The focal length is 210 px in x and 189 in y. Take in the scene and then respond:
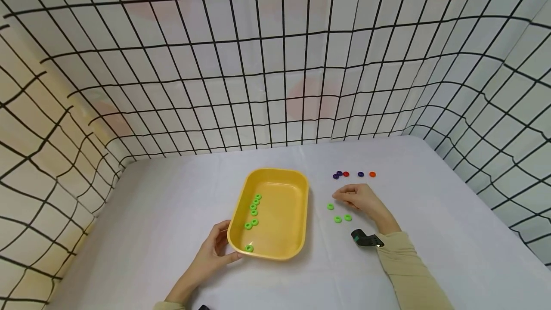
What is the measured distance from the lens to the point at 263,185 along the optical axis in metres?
0.588

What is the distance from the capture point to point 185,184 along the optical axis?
2.026 ft

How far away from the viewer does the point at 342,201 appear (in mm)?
515

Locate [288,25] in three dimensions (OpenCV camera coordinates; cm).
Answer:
(3.8, -31.3, 44.9)

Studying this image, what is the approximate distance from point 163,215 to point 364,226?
50.6 centimetres

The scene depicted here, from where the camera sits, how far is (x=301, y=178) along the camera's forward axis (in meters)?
0.529

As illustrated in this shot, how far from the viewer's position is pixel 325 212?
0.527 m

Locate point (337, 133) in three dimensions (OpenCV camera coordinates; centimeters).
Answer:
(22.1, -8.4, 68.7)

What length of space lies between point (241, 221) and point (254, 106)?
34.7 cm

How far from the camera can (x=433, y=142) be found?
2.331ft

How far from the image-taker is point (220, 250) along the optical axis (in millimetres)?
465

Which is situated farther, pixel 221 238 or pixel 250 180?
pixel 250 180

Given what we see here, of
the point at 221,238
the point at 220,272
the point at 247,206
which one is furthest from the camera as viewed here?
the point at 247,206

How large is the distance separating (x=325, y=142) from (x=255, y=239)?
1.350 feet

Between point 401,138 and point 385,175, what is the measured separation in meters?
0.211

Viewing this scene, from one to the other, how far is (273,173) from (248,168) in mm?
142

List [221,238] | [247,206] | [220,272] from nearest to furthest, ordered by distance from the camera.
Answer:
[220,272], [221,238], [247,206]

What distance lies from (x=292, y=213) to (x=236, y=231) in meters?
0.145

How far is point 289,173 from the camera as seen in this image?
53.4 cm

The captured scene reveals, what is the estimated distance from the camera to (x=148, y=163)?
686 millimetres

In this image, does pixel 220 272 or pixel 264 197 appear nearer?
pixel 220 272

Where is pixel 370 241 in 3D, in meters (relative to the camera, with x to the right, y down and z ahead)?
(0.208, 0.198, 0.434)
